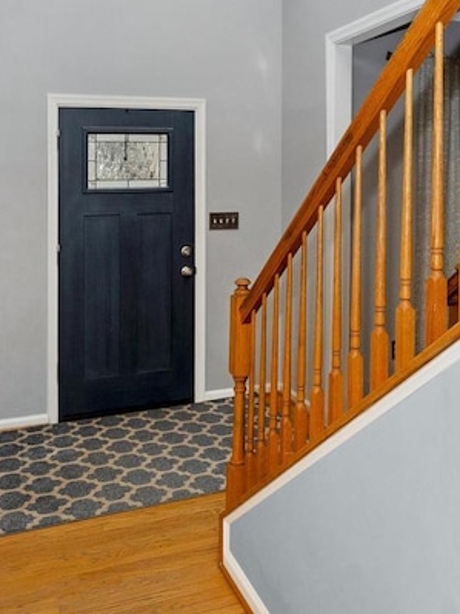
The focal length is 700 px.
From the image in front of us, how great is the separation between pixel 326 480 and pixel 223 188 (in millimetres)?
2877

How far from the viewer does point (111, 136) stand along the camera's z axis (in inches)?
167

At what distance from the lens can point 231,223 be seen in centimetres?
456

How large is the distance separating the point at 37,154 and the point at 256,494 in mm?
2545

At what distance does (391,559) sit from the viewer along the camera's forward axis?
1.63m

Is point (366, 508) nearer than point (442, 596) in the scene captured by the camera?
No

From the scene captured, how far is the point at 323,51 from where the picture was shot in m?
3.94

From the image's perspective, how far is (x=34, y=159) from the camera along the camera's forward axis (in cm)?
408

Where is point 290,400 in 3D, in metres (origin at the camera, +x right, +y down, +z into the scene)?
(0.19, 0.28, 2.23)

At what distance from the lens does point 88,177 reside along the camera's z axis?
4225 mm

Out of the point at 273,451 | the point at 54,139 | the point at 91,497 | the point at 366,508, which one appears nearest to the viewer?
the point at 366,508

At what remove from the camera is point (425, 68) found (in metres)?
4.26

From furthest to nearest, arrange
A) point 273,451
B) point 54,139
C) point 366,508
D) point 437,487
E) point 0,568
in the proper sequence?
1. point 54,139
2. point 0,568
3. point 273,451
4. point 366,508
5. point 437,487

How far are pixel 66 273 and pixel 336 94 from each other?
1.91 meters

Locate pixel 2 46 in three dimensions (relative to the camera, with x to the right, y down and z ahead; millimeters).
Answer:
(-1299, -1487, 3904)

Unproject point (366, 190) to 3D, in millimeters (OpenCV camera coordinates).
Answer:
(806, -695, 4072)

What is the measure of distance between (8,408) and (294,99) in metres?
2.56

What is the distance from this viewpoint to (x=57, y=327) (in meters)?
4.29

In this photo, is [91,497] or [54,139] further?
[54,139]

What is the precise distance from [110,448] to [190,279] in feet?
3.87

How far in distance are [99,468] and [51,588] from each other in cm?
101

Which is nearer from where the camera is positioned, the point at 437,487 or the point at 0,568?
the point at 437,487

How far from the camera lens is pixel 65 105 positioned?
161 inches
